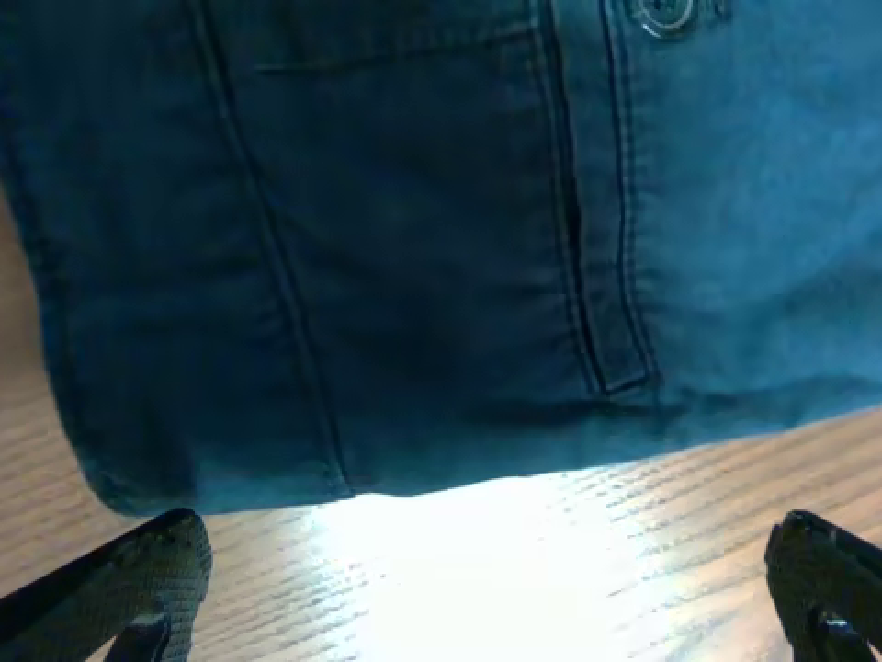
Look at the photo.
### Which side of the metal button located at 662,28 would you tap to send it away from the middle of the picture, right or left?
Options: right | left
left

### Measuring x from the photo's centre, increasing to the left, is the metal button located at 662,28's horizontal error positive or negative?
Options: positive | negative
negative

